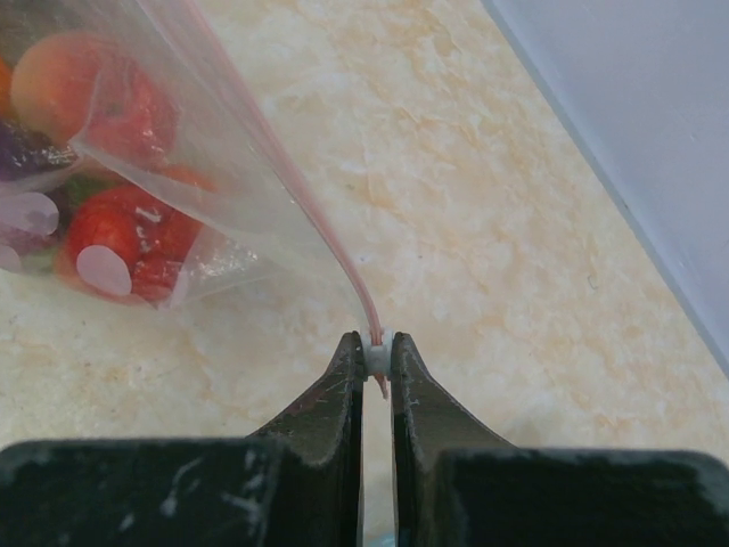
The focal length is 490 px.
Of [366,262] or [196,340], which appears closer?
[196,340]

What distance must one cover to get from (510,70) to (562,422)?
37.1 centimetres

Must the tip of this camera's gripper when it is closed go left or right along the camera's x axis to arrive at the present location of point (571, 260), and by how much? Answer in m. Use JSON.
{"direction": "right", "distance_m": 0.207}

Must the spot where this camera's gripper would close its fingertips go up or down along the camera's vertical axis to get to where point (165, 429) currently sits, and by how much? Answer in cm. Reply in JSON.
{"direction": "down", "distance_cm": 8.6}

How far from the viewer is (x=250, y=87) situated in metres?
0.426

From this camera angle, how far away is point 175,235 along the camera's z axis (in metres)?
0.226

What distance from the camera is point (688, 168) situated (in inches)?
18.92

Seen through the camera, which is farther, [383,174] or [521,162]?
[521,162]

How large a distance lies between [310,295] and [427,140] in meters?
0.192

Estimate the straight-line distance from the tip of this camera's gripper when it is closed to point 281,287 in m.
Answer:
0.255

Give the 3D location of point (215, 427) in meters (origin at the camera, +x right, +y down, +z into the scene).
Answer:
(-0.105, 0.110, 0.356)

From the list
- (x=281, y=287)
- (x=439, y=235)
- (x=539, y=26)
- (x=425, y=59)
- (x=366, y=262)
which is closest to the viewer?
(x=281, y=287)

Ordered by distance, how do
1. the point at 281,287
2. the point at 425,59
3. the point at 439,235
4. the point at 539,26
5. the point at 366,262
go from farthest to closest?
1. the point at 539,26
2. the point at 425,59
3. the point at 439,235
4. the point at 366,262
5. the point at 281,287

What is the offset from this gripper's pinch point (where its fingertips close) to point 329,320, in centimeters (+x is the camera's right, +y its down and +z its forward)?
(-3.3, 1.7, 25.0)

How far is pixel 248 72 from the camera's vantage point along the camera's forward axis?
42.9cm

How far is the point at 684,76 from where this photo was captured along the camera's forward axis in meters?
0.442

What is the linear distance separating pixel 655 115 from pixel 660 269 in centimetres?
17.0

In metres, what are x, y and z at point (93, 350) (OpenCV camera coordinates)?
(-0.183, 0.052, 0.344)

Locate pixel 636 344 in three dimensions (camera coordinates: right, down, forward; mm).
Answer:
(283, 74, 494)

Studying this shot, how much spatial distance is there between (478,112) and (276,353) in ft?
1.035

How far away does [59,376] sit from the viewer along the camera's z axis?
1.097 feet

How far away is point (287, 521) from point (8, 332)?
0.373 metres

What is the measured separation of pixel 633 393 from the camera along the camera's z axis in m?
0.478

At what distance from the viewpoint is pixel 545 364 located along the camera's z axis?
1.485 feet

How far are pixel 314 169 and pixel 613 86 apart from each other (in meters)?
0.332

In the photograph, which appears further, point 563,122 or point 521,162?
point 563,122

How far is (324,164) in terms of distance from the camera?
1.412 feet
